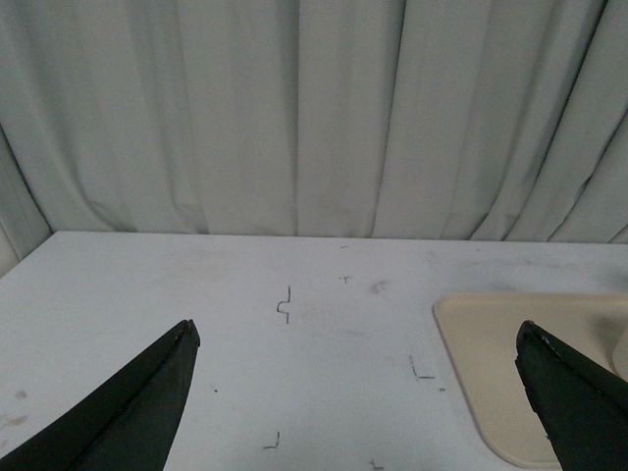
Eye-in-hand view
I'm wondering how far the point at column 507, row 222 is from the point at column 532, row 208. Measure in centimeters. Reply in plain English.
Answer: Between the point at column 532, row 208 and the point at column 507, row 222, the distance is 4.0 centimeters.
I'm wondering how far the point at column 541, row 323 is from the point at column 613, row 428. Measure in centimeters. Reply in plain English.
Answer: Between the point at column 613, row 428 and the point at column 541, row 323, the distance is 45.5 centimeters.
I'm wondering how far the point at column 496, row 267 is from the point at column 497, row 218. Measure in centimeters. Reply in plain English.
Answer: Between the point at column 497, row 218 and the point at column 496, row 267, the distance is 8.1 centimeters.
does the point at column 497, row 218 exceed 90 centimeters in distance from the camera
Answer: No
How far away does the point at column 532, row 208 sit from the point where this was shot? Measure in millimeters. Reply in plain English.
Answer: Measured from the camera, the point at column 532, row 208 is 580 millimeters away.
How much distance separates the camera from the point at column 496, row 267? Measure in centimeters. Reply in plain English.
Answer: Relative to the camera, the point at column 496, row 267 sits at a depth of 56.8 centimeters.
